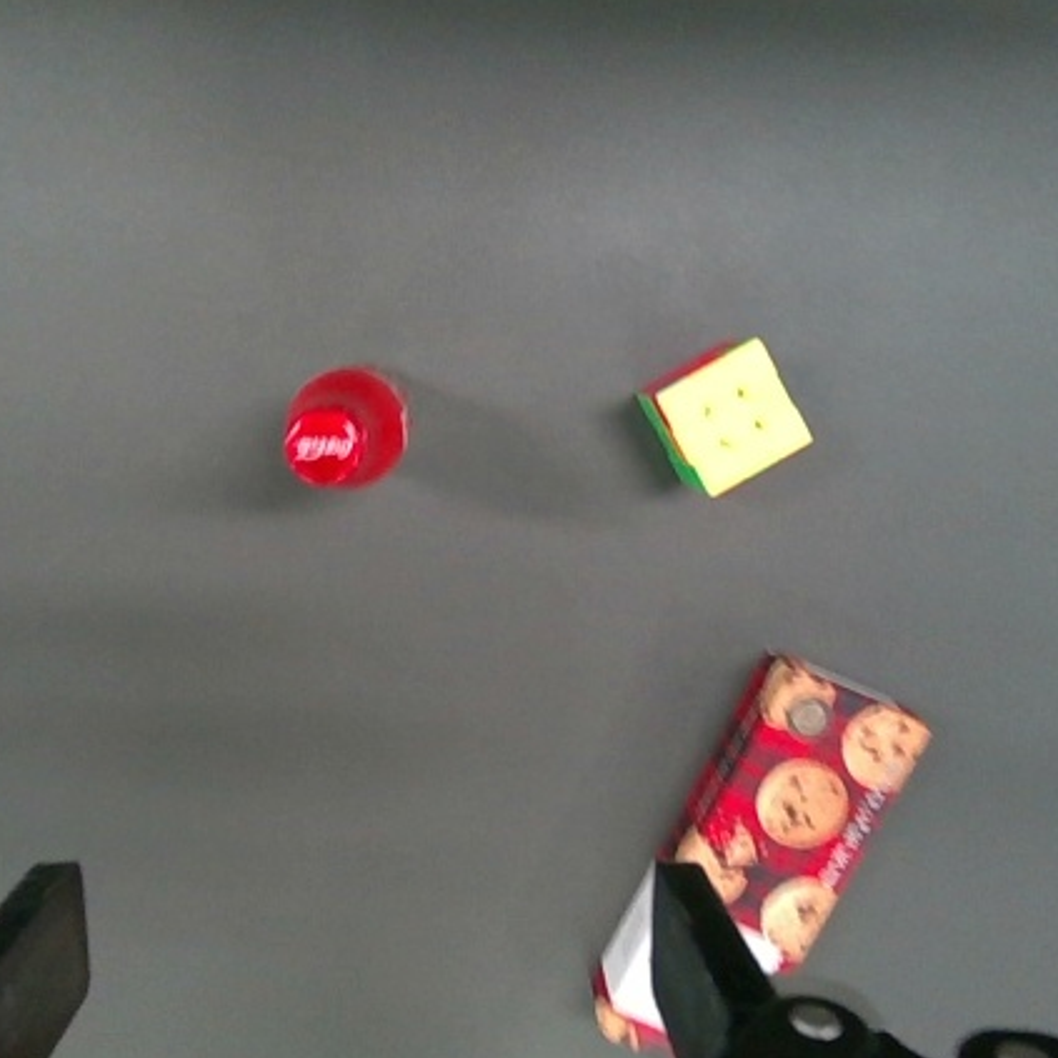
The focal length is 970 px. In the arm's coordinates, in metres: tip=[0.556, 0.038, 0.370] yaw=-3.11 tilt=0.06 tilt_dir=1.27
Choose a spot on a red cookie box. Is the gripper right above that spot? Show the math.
Red cookie box: at (789, 804)
Spot straight below the gripper: (417, 518)
Offset right in the image ≈ 0.197 m
Offset up in the image ≈ -0.155 m
Image right, in the arm's axes = (cos(yaw), sin(yaw)) = (cos(-3.11), sin(-3.11)) = (-1.000, -0.032)
Image up, in the arm's axes = (-sin(yaw), cos(yaw)) = (0.032, -1.000)
Move = offset right * image right + offset up * image up = 0.197 * (-1.000, -0.032) + (-0.155) * (0.032, -1.000) = (-0.202, 0.149) m
Goal = tip + move = (0.556, 0.038) + (-0.202, 0.149) = (0.354, 0.187) m
Length of the move = sqrt((-0.202)^2 + 0.149^2) = 0.251 m
Lined up (within 0.02 m)? 0.251 >= 0.02, so no
